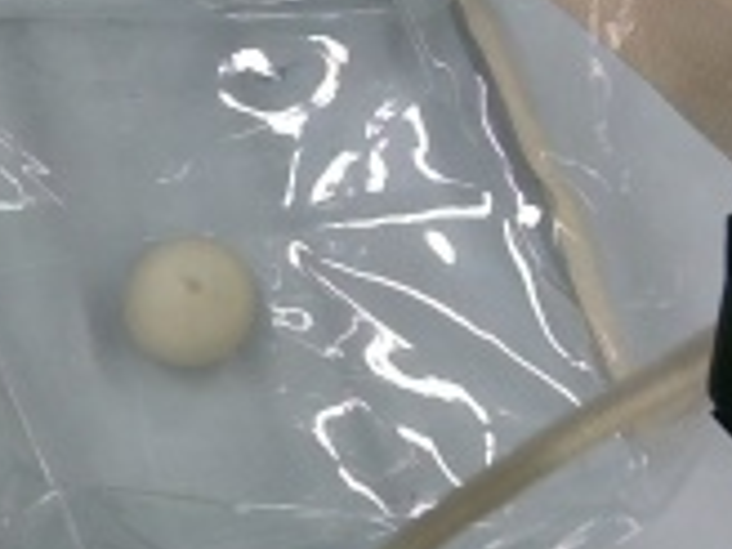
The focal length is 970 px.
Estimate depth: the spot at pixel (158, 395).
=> The distance between the camera and the spot at pixel (158, 395) comes out to 30.3 cm.
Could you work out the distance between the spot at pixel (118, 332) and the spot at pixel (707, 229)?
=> The spot at pixel (118, 332) and the spot at pixel (707, 229) are 22.2 cm apart.
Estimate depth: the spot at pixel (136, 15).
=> The camera sees the spot at pixel (136, 15) at a depth of 34.6 cm.
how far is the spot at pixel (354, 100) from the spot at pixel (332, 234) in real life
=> Measured in 3D, the distance from the spot at pixel (332, 234) to the spot at pixel (354, 100) is 5.6 cm.
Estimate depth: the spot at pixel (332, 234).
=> In camera coordinates, the spot at pixel (332, 234) has a depth of 33.9 cm.
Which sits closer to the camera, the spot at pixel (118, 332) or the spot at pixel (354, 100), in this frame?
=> Of the spot at pixel (354, 100) and the spot at pixel (118, 332), the one nearer the lens is the spot at pixel (118, 332).
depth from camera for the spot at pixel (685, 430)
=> In this image, the depth of the spot at pixel (685, 430) is roughly 34.6 cm.
